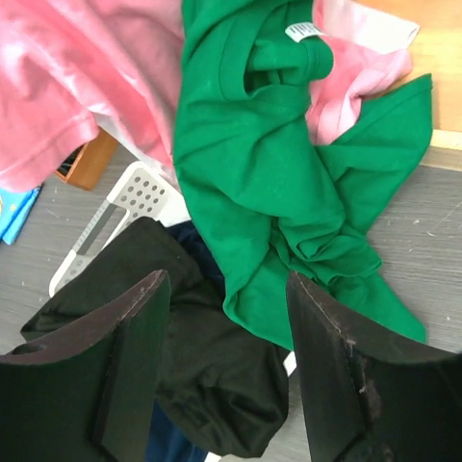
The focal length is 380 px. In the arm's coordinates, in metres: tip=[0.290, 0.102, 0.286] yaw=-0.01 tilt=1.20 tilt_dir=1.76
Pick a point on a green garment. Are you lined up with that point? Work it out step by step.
Green garment: pixel (279, 204)
Where the gripper would land if lowered straight down: (350, 319)
Error right in the picture ~ -0.038 m
Error up in the picture ~ 0.099 m
Picture right, in the arm's axes = (cos(yaw), sin(yaw)) = (cos(-0.01), sin(-0.01)) = (1.000, -0.010)
Picture up, in the arm's axes = (-sin(yaw), cos(yaw)) = (0.010, 1.000)
Move = error right * picture right + error up * picture up = -0.038 * (1.000, -0.010) + 0.099 * (0.010, 1.000) = (-0.037, 0.099) m
Target = tip + move = (0.290, 0.102) + (-0.037, 0.099) = (0.253, 0.201) m
Length of the move = sqrt((-0.037)**2 + 0.099**2) = 0.106 m
Lined up (within 0.02 m)? 0.106 >= 0.02, so no
